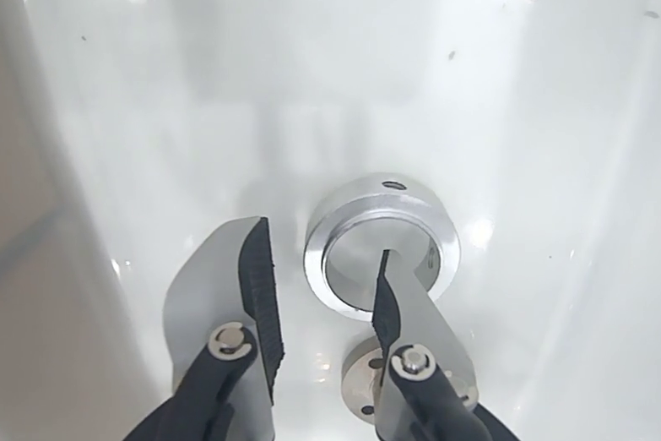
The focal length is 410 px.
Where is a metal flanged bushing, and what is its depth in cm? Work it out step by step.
Location: (375, 215)
Edges: (304, 268), (450, 221)
Size in the image = √((450 - 304)² + (268 - 221)²) = 153 px
Real size ≈ 4.8 cm
Distance from the camera = focal length · real size / size in the image = 410 · 4.8 / 153 = 12.9 cm
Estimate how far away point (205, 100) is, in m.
0.12
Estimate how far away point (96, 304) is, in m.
0.15
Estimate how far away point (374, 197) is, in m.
0.12
